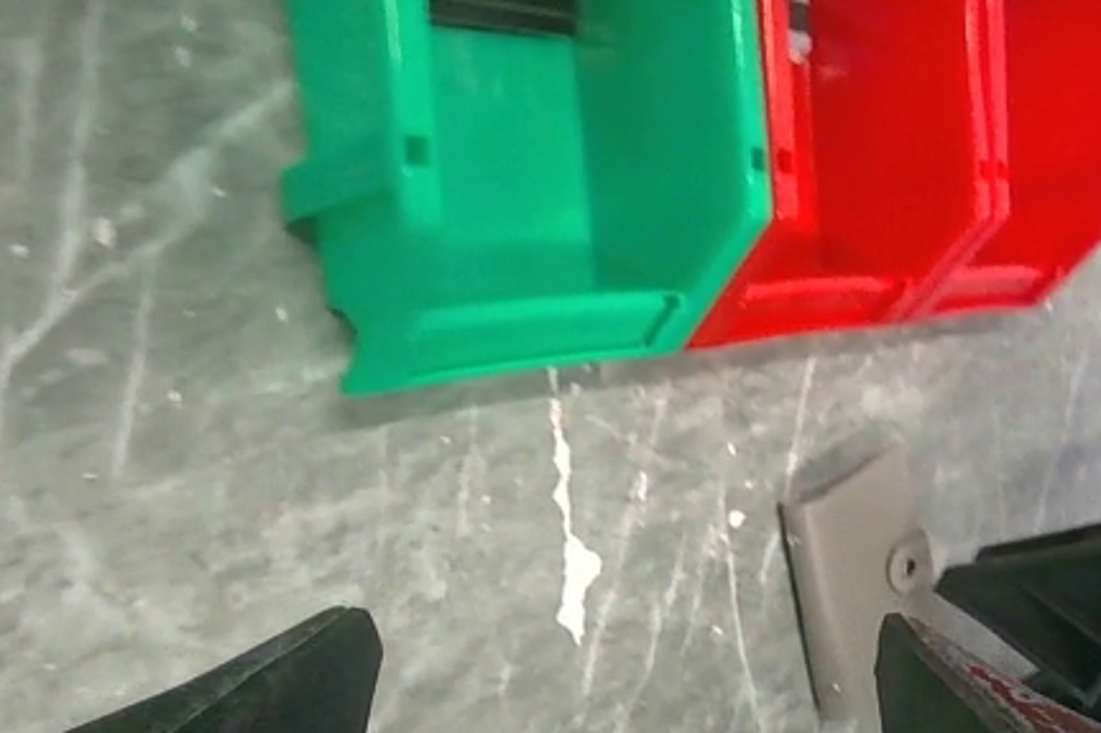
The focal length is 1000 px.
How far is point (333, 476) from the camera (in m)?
0.30
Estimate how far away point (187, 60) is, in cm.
26.6
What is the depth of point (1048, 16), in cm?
45.4
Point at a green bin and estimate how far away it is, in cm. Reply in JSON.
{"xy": [519, 200], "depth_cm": 33.6}
